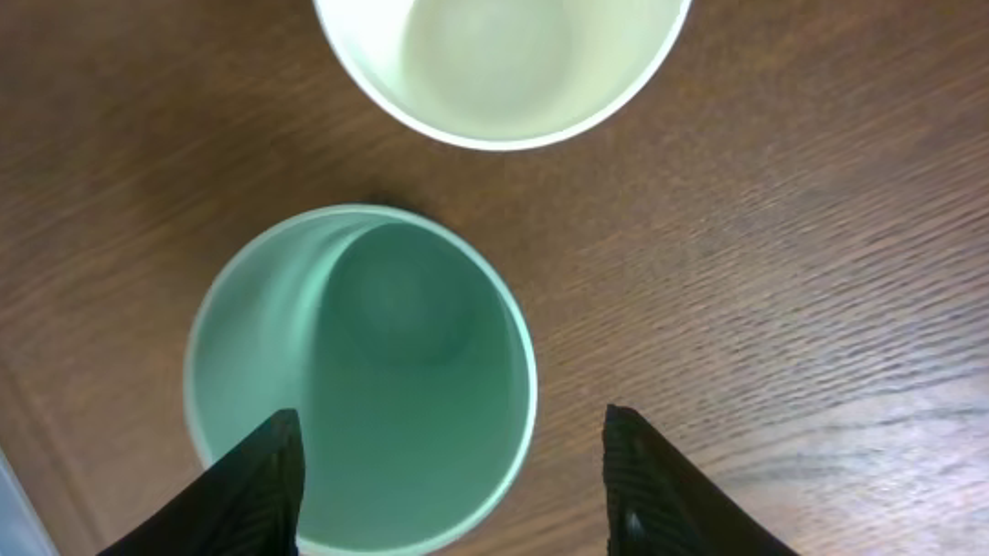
Must the round cream shallow bowl at pixel <501, 35> travel right to line up horizontally with the gripper, which stays where it is?
No
Which lateral direction in the image, right or left, should the mint green bowl at pixel <362, 328> be shifted to align with the gripper?
right
To land on the mint green bowl at pixel <362, 328>, should the round cream shallow bowl at pixel <501, 35> move up or down on screen?
down
